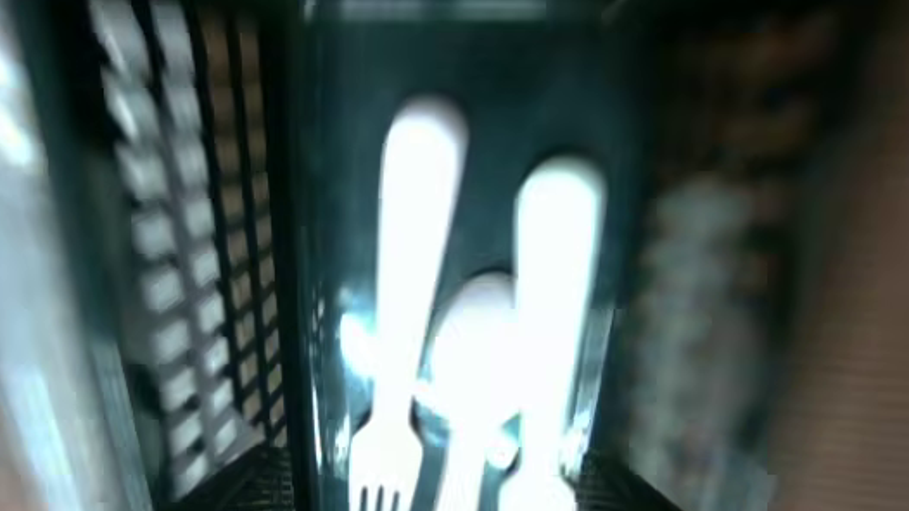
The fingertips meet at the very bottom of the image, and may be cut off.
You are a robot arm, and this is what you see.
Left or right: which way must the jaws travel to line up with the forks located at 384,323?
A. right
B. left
B. left

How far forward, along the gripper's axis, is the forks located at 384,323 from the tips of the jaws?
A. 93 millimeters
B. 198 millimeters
A. 93 millimeters

